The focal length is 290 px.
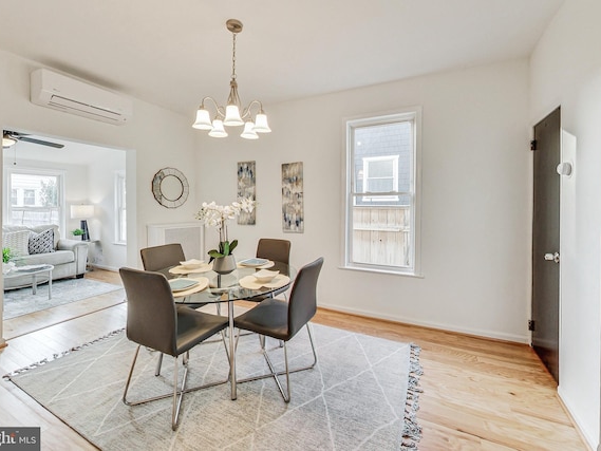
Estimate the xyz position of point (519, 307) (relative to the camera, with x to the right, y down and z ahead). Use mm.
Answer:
(2001, 752, 2601)

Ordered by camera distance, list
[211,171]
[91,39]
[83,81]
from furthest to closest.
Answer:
[211,171] > [83,81] > [91,39]

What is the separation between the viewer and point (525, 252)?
8.39 ft

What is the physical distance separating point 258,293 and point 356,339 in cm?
137

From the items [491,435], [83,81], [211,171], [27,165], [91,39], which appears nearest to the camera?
[491,435]

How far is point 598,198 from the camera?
1414mm

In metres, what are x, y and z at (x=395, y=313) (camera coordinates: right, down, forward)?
(1.04, 0.95, 3.12)

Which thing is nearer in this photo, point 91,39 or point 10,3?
point 10,3

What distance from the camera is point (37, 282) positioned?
4471 mm

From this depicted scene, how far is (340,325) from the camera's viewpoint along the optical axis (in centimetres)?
303

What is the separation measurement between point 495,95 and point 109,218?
644 centimetres

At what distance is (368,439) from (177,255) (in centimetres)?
217

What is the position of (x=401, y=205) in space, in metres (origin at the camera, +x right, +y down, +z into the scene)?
(1.11, -0.22, 3.13)

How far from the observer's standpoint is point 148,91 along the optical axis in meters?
3.42

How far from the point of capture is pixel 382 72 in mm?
2841

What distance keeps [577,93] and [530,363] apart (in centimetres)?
197

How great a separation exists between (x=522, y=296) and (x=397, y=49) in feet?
8.04

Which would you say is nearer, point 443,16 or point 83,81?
point 443,16

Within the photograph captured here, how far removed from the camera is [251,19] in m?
2.07

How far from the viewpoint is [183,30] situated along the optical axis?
2202 mm

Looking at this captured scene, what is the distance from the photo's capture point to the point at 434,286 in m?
2.93

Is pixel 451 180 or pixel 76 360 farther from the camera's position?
pixel 451 180

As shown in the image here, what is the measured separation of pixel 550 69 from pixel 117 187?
21.0 ft
